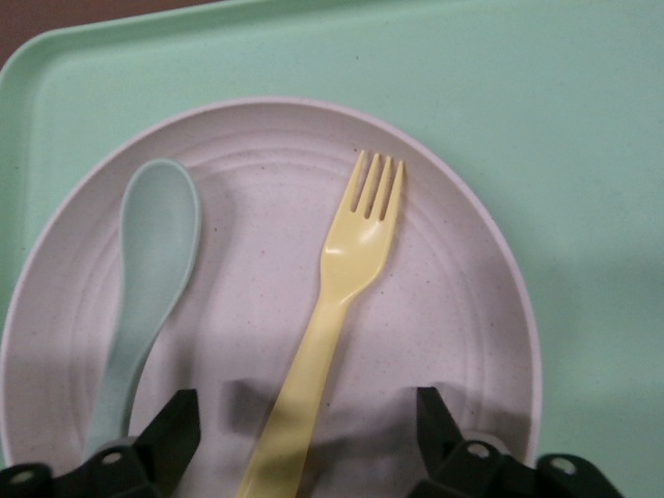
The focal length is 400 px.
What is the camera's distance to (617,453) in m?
0.146

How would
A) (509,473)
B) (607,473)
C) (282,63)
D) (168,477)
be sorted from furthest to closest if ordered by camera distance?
(282,63) > (607,473) > (168,477) > (509,473)

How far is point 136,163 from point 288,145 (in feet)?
0.206

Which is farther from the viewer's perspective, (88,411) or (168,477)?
(88,411)

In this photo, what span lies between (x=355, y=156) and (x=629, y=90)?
0.116 metres

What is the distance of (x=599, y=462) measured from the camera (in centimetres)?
14.7

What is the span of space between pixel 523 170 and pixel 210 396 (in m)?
0.161

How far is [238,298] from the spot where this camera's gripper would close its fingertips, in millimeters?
50

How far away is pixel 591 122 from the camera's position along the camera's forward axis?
6.44 inches

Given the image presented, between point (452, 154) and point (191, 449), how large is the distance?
0.505ft

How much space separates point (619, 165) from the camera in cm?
16.0

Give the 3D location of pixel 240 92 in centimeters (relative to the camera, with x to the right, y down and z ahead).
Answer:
(-4.5, -7.5, 19.0)

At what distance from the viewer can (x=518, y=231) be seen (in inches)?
6.39

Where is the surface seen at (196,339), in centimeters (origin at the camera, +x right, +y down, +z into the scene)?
(-5.9, 3.8, 17.2)

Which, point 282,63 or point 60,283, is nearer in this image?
point 60,283

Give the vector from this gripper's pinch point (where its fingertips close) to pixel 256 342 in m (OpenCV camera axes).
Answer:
(-0.022, -0.021, 0.004)

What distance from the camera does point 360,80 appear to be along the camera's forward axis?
18.2 cm

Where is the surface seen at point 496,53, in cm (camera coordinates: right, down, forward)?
(7.1, -8.6, 17.4)

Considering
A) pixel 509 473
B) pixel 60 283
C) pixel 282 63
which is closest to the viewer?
pixel 509 473

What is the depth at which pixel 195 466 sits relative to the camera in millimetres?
165

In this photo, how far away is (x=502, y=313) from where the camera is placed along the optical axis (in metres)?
0.141

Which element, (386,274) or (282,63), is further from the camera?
(282,63)

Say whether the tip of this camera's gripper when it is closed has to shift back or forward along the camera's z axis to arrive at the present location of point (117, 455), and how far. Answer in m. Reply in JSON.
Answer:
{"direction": "back", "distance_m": 0.058}

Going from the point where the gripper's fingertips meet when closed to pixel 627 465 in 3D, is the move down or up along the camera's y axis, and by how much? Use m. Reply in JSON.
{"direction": "down", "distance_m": 0.019}

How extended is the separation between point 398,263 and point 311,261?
36mm

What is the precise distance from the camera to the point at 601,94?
0.165 m

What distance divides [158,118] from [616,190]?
0.676 ft
